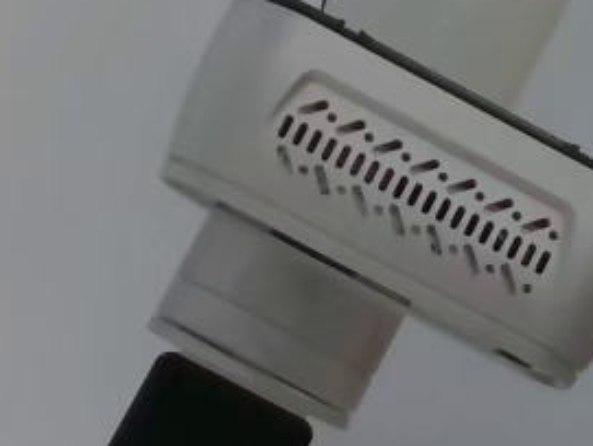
Question: From the camera's point of view, is the spot at [147, 64] more than 100 centimeters away? Yes or no?
Answer: no

Question: For this image, is the spot at [79, 53] less than 60 centimeters away from the camera? Yes or no?
Answer: no

Question: The spot at [62, 256] and the spot at [272, 149]: which is further from the camera?
Answer: the spot at [62, 256]

Question: Could you check which is nearer to the camera, the spot at [429, 433] or the spot at [530, 226]?
Answer: the spot at [530, 226]

Question: What distance separates the spot at [482, 226] from the spot at [62, 256]?
Answer: 49.0 centimeters

Question: From where this photo was taken, how far away is the spot at [482, 226]?
Answer: 32.1 centimeters

